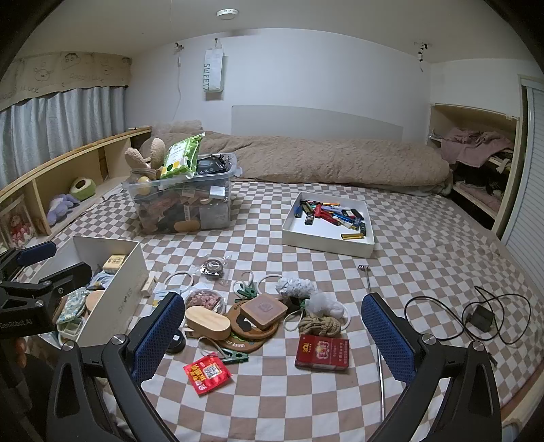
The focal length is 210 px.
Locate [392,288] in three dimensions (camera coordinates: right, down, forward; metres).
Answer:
(0.292, 0.135, 0.446)

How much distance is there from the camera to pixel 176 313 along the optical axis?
0.093m

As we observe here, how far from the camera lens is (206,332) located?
320 millimetres

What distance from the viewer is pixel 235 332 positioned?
344 millimetres

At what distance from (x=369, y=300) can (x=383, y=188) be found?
1085 mm

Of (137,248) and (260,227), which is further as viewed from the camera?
(260,227)

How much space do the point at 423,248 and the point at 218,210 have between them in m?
0.707

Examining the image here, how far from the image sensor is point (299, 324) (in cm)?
35.5

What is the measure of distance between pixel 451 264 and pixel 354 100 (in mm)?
1125

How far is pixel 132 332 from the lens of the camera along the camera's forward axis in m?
0.067

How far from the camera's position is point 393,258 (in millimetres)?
551

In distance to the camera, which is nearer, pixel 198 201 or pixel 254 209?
pixel 198 201

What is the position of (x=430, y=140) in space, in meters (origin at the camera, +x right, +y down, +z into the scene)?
(1.144, -0.681, 1.108)

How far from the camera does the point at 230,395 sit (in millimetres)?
247

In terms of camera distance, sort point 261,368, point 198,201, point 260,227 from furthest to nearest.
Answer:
point 260,227 → point 198,201 → point 261,368

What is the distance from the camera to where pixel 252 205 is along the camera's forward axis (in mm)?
827

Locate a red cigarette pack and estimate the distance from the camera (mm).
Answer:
[322,350], 303 mm

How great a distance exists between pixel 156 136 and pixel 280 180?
836mm
